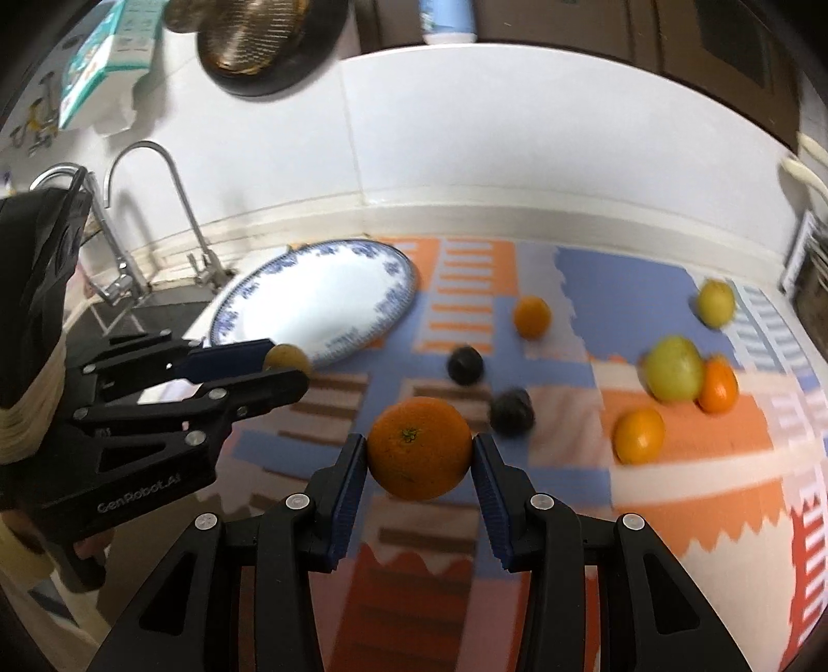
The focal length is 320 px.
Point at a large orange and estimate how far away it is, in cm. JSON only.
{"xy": [418, 439], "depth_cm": 10.4}
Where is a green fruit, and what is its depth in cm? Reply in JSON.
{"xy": [674, 367], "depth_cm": 16.0}
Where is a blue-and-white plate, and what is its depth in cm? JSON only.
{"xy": [329, 297], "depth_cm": 30.3}
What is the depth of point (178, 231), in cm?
44.7
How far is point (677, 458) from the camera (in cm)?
15.1
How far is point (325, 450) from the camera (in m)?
0.191
